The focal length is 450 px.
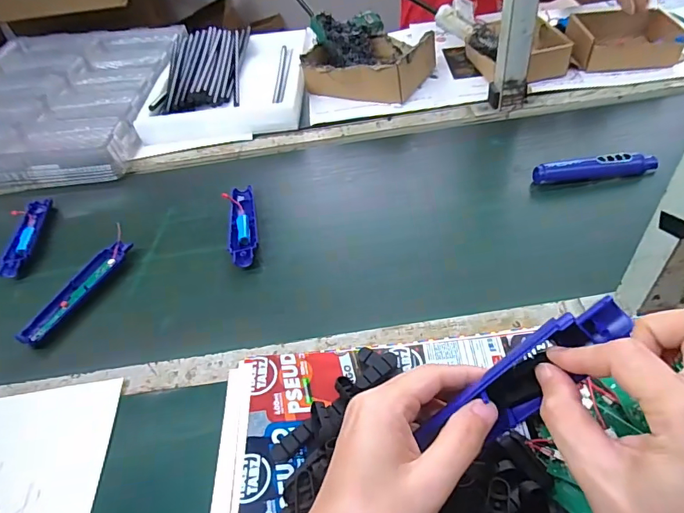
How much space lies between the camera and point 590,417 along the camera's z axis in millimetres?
216

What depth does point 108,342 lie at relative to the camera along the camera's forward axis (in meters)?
0.594

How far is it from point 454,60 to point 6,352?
0.927 metres

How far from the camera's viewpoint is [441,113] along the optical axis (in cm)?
80.0

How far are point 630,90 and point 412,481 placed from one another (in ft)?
2.741

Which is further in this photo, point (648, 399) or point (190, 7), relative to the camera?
point (190, 7)

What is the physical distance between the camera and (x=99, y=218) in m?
0.725

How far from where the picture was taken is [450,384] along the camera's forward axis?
262 millimetres

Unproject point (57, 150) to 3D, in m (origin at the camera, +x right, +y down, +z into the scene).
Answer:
(-0.482, -0.179, 0.795)

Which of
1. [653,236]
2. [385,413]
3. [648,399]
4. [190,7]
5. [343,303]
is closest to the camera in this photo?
[648,399]

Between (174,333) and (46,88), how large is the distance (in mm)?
679

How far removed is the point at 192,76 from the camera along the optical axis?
0.903 meters

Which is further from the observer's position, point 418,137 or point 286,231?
point 418,137

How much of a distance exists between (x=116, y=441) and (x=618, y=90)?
3.001 ft

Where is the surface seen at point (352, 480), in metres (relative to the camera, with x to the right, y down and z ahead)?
(0.005, 0.114, 0.228)

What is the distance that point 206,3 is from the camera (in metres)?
2.215

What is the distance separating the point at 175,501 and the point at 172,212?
1.470ft

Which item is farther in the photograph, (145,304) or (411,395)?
(145,304)

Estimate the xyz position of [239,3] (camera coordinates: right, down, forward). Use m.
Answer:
(-0.481, -1.185, 2.187)

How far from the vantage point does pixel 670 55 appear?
30.68 inches

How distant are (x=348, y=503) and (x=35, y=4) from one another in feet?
7.171

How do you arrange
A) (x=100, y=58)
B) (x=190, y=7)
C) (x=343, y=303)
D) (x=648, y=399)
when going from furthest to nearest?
(x=190, y=7)
(x=100, y=58)
(x=343, y=303)
(x=648, y=399)

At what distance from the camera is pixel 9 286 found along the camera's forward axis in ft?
2.121
